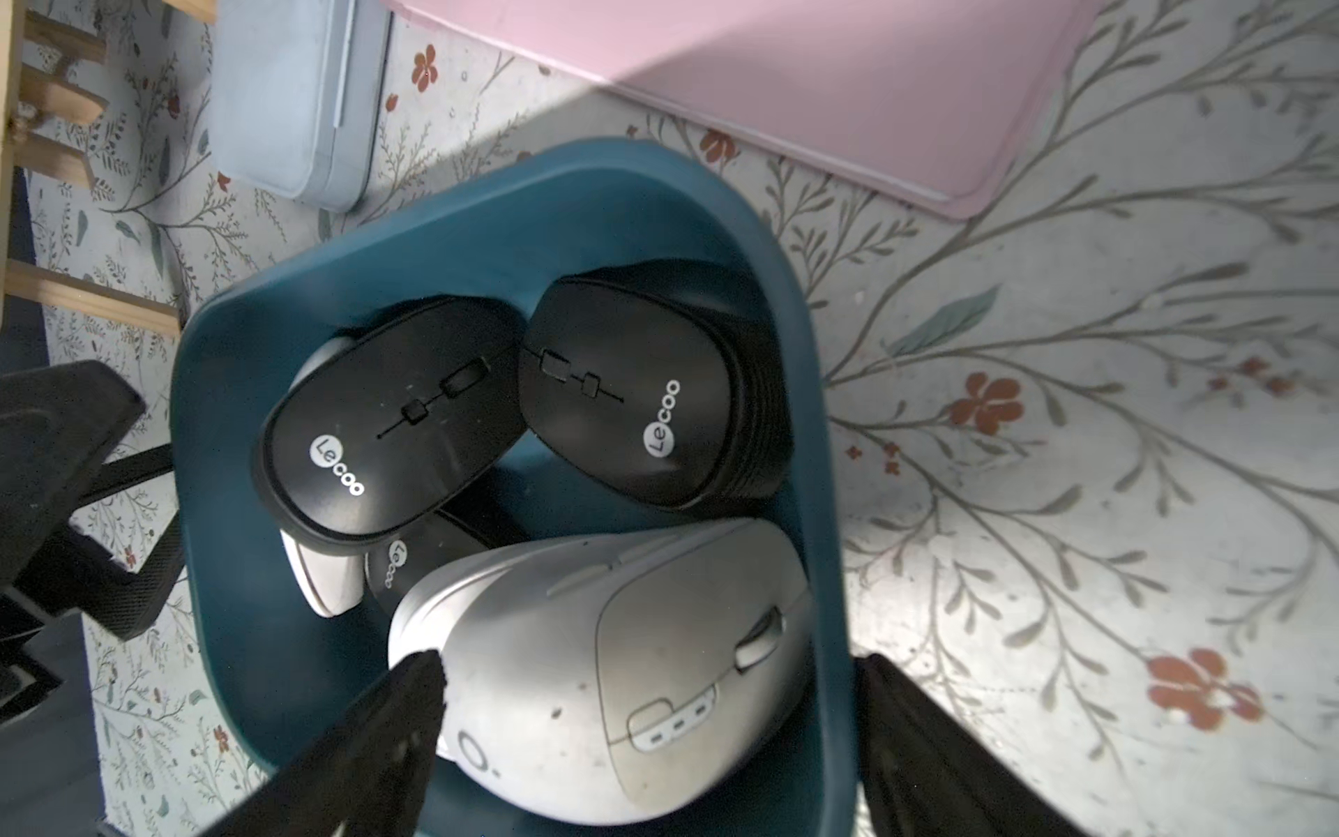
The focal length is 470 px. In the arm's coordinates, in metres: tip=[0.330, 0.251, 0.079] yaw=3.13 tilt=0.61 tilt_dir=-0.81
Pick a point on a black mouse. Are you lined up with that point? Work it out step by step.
Black mouse: at (402, 416)
Where the gripper would land, going straight down: (673, 651)
Error right in the image ≈ -0.099 m
Error up in the image ≈ 0.046 m
Image right, in the arm's axes = (cos(yaw), sin(yaw)) = (cos(3.13), sin(3.13)) = (-1.000, 0.012)
Image up, in the arm's axes = (-sin(yaw), cos(yaw)) = (-0.012, -1.000)
Move = error right · image right + error up · image up = -0.099 · (-1.000, 0.012) + 0.046 · (-0.012, -1.000) = (0.098, -0.047) m
New position = tip + move = (0.330, 0.251) + (0.098, -0.047) = (0.428, 0.204) m
Length of the move = √(0.098² + (-0.047)²) = 0.109 m
Lined up (within 0.02 m)? 0.109 ≥ 0.02, so no
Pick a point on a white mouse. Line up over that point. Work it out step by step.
White mouse: at (625, 649)
Where the gripper would land, going straight down: (673, 651)
Error right in the image ≈ -0.010 m
Error up in the image ≈ 0.001 m
Image right, in the arm's axes = (cos(yaw), sin(yaw)) = (cos(3.13), sin(3.13)) = (-1.000, 0.012)
Image up, in the arm's axes = (-sin(yaw), cos(yaw)) = (-0.012, -1.000)
Move = error right · image right + error up · image up = -0.010 · (-1.000, 0.012) + 0.001 · (-0.012, -1.000) = (0.010, -0.001) m
New position = tip + move = (0.330, 0.251) + (0.010, -0.001) = (0.340, 0.250) m
Length of the move = √(0.010² + (-0.001)²) = 0.010 m
Lined up before moving (within 0.02 m)? 0.010 < 0.02, so yes
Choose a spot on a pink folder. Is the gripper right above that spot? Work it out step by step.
Pink folder: at (899, 94)
Where the gripper would land, going straight down: (673, 651)
Error right in the image ≈ 0.043 m
Error up in the image ≈ 0.130 m
Image right, in the arm's axes = (cos(yaw), sin(yaw)) = (cos(3.13), sin(3.13)) = (-1.000, 0.012)
Image up, in the arm's axes = (-sin(yaw), cos(yaw)) = (-0.012, -1.000)
Move = error right · image right + error up · image up = 0.043 · (-1.000, 0.012) + 0.130 · (-0.012, -1.000) = (-0.045, -0.129) m
New position = tip + move = (0.330, 0.251) + (-0.045, -0.129) = (0.285, 0.122) m
Length of the move = √((-0.045)² + (-0.129)²) = 0.137 m
Lined up (within 0.02 m)? 0.137 ≥ 0.02, so no
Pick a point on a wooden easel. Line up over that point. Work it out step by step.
Wooden easel: at (109, 306)
Where the gripper would land, going straight down: (673, 651)
Error right in the image ≈ -0.372 m
Error up in the image ≈ 0.097 m
Image right, in the arm's axes = (cos(yaw), sin(yaw)) = (cos(3.13), sin(3.13)) = (-1.000, 0.012)
Image up, in the arm's axes = (-sin(yaw), cos(yaw)) = (-0.012, -1.000)
Move = error right · image right + error up · image up = -0.372 · (-1.000, 0.012) + 0.097 · (-0.012, -1.000) = (0.371, -0.101) m
New position = tip + move = (0.330, 0.251) + (0.371, -0.101) = (0.701, 0.150) m
Length of the move = √(0.371² + (-0.101)²) = 0.385 m
Lined up before moving (within 0.02 m)? 0.385 ≥ 0.02, so no
